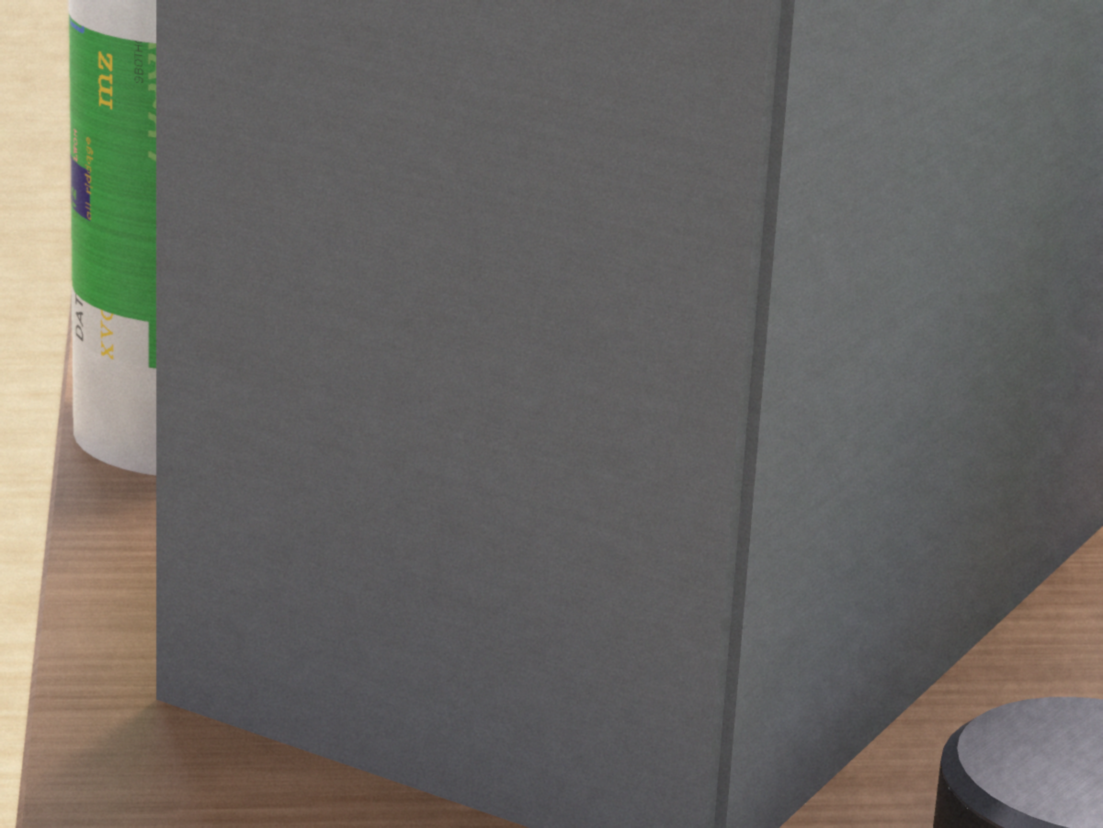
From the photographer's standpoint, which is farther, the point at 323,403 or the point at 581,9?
the point at 323,403

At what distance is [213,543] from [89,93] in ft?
0.71

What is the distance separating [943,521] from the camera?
0.87 meters

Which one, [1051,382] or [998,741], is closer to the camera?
[998,741]

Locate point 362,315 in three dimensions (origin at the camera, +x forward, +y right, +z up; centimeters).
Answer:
(78.1, -5.1, 2.7)

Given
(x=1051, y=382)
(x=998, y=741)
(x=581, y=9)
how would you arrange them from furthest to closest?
(x=1051, y=382), (x=998, y=741), (x=581, y=9)

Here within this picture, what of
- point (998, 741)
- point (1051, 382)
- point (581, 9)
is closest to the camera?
point (581, 9)

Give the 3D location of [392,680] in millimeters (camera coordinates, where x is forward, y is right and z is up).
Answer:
(815, -44, -74)

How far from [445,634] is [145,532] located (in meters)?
0.20

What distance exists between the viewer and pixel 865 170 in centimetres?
75.6

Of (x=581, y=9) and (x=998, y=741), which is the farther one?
(x=998, y=741)

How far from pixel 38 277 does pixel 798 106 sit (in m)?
3.06

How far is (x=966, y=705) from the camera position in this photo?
88.7cm

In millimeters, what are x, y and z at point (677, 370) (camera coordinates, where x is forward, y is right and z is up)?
(735, 32, 11)

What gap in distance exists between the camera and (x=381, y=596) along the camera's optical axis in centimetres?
80.8

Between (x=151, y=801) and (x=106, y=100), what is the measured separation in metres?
0.27

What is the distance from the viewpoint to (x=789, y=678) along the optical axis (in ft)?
2.60

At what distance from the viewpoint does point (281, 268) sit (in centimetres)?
79.1

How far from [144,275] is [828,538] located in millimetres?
302

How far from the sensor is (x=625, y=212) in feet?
2.39

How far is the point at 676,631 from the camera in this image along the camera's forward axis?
0.76m

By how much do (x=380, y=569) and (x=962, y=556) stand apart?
0.643ft

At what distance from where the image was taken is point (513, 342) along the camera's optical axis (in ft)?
2.49
